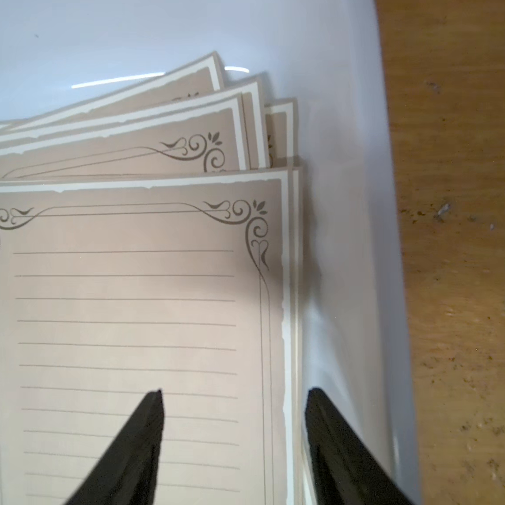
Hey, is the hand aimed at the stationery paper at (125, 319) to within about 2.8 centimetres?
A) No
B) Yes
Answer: A) No
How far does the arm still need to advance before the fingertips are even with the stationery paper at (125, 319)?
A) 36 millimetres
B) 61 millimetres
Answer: B) 61 millimetres
